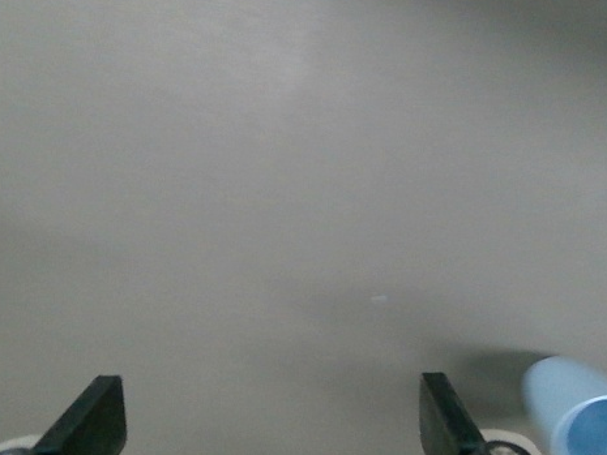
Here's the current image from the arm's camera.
Operator: Find the distance between the spot at <319, 411> and the camera. Measure in inches.
Robot: ~20.0 in
Operator: What's the z-distance of the spot at <157, 415> from the camera in inches?
Robot: ~20.5 in
Operator: What depth would a depth sensor at the camera report for the spot at <313, 48> in inches?
Robot: ~17.9 in
Operator: Find the distance between the spot at <312, 170> and the camera. Measure in inches.
Robot: ~18.6 in
Operator: Estimate the true distance between the spot at <312, 170> and the spot at <157, 415>. Measure in inches.
Robot: ~11.7 in
Operator: From this vantage point, how far off is the spot at <136, 131> in inches?
Robot: ~18.8 in
Operator: For the log: distance between the spot at <606, 166> and the spot at <313, 48> in inches?
Robot: ~11.3 in
